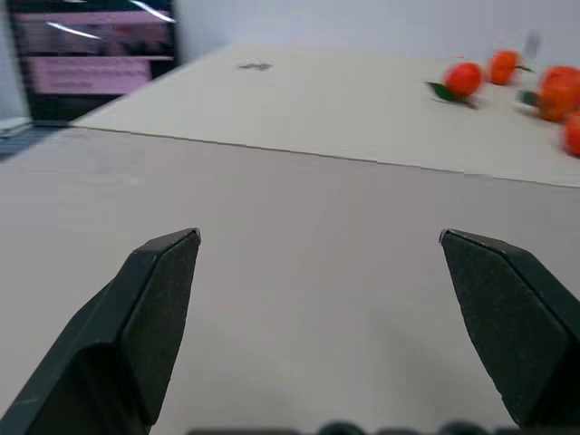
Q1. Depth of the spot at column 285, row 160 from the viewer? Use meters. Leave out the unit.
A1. 0.286

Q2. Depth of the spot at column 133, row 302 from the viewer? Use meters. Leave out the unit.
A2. 0.063

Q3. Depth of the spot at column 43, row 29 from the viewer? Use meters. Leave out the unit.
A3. 0.767

